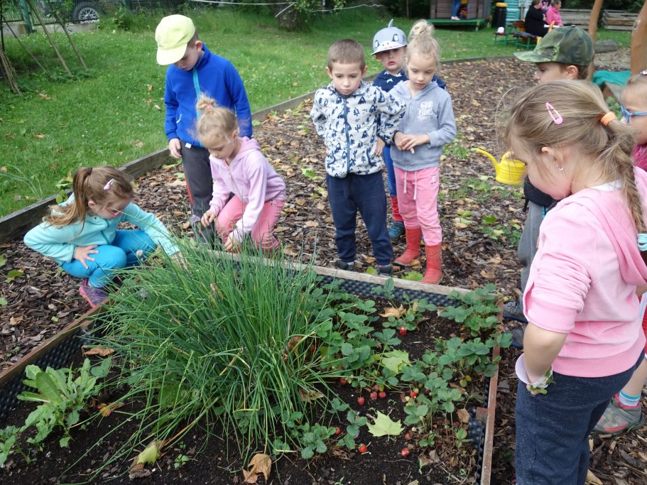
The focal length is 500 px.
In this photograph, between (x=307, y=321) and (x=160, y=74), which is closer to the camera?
(x=307, y=321)

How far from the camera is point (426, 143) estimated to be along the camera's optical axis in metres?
3.31

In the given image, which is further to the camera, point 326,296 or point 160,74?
point 160,74

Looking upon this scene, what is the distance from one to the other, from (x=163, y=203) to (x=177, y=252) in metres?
2.62

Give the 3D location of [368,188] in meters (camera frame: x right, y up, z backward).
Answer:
(0.30, 0.36, -3.32)

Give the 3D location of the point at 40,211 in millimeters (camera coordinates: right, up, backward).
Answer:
(-2455, 265, -4452)

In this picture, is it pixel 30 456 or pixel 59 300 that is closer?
pixel 30 456

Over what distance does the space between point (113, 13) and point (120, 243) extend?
41.8 ft

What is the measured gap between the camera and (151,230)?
10.3 ft

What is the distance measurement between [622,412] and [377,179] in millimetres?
1892

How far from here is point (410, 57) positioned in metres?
3.21

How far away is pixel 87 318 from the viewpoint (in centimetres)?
269

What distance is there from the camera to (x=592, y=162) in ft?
4.59

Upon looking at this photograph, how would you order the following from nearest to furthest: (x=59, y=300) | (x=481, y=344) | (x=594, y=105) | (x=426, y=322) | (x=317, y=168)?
(x=594, y=105), (x=481, y=344), (x=426, y=322), (x=59, y=300), (x=317, y=168)

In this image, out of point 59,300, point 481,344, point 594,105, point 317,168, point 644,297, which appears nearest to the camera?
point 594,105

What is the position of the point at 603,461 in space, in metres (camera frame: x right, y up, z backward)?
(1.31, -1.02, -2.32)

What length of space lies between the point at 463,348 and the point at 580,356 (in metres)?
0.82

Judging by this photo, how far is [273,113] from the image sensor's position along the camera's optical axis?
7.53 metres

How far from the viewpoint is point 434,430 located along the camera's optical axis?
7.00 feet

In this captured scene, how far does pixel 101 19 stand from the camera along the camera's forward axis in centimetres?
1326

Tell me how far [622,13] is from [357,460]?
2478 centimetres

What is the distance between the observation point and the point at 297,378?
7.27 ft

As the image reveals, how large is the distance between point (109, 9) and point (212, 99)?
12762 millimetres
